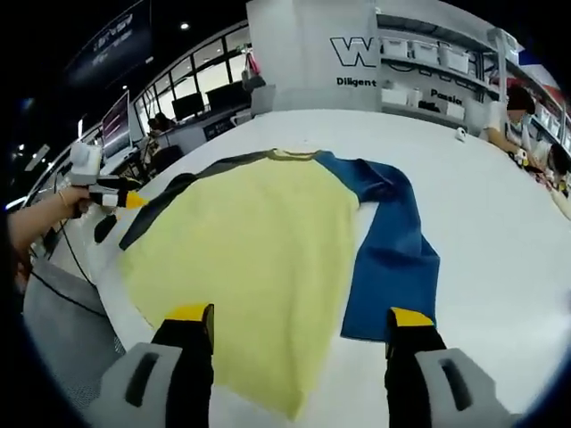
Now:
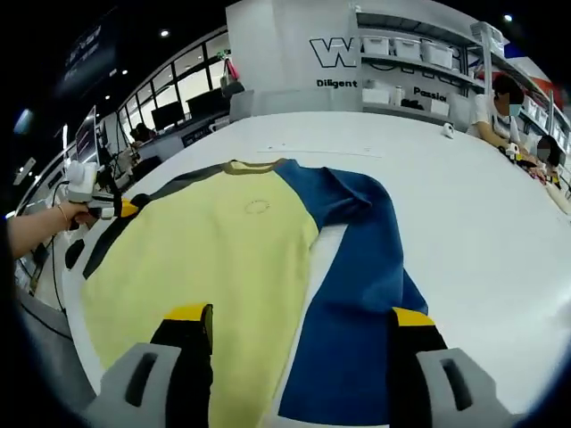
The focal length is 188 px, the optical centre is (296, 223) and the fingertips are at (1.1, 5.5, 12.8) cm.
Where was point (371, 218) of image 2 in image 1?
[396, 198]
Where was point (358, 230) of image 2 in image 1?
[387, 206]
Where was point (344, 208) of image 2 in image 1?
[376, 189]
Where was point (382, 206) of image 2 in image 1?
[404, 190]
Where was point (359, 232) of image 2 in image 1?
[389, 206]
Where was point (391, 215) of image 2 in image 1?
[411, 196]
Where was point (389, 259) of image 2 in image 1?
[411, 225]
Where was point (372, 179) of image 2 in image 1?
[396, 169]
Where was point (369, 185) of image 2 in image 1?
[395, 174]
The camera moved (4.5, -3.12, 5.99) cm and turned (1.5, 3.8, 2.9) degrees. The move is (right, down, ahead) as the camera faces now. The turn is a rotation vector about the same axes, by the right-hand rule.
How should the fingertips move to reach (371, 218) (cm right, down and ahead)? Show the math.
Match in image 1: (396, 198)
Lens distortion: too large to triangulate
Depth by eye ≈ 18.5 cm
Right of the camera ≈ 7.8 cm
Down from the camera ≈ -0.6 cm
From the fingertips = (right, down, depth) - fingertips = (7.8, -0.6, 18.5) - (1.1, 5.5, 12.8) = (6.7, -6.1, 5.7) cm
Would closing now pinch that exact spot? no
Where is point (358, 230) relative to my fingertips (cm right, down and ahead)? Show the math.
Match in image 1: (387, 206)
Lens distortion: too large to triangulate
Depth by eye ≈ 18.4 cm
Right of the camera = (x - centre x) · depth / focal length = (358 - 296) · 18.4 / 188 = 6.1 cm
Down from the camera = (y - centre y) · depth / focal length = (230 - 223) · 18.4 / 188 = 0.7 cm
From the fingertips = (right, down, depth) - fingertips = (6.1, 0.7, 18.4) - (1.1, 5.5, 12.8) = (5.0, -4.8, 5.6) cm
Would closing now pinch that exact spot? no
